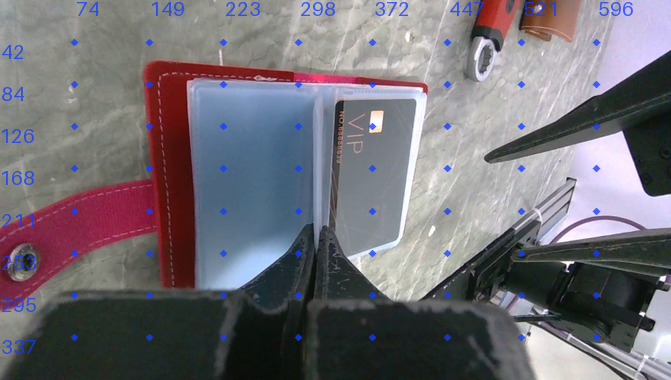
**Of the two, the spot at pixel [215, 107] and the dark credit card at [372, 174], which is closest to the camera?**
The spot at pixel [215, 107].

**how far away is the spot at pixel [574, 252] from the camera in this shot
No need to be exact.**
About 6 inches.

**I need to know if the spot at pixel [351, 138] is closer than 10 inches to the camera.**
Yes.

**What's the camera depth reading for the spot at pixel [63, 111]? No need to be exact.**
About 4 inches.

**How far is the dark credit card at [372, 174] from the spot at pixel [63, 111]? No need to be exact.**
About 5 inches.

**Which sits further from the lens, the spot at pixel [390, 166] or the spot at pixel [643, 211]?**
The spot at pixel [643, 211].

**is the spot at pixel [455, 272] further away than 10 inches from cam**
Yes.

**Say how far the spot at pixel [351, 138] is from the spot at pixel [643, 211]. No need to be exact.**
About 26 inches.

